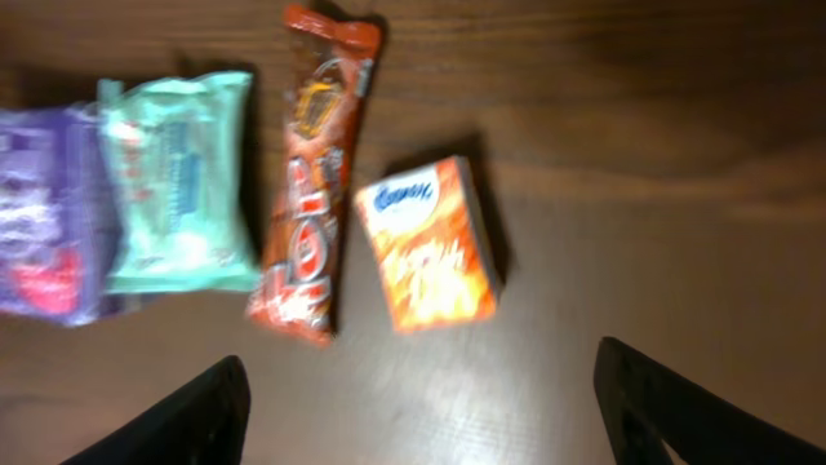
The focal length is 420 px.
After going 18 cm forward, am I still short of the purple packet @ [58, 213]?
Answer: nope
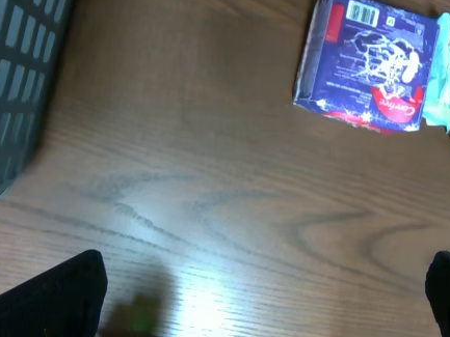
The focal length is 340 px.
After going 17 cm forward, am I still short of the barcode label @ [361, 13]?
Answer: yep
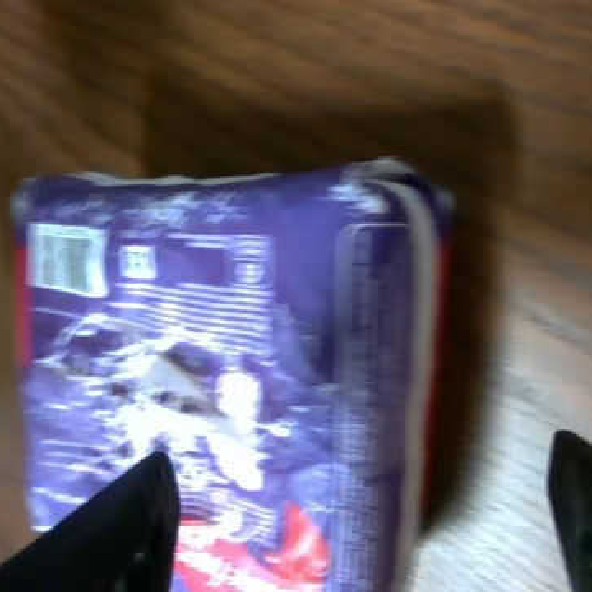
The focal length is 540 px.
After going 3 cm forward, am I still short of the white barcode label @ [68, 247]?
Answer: yep
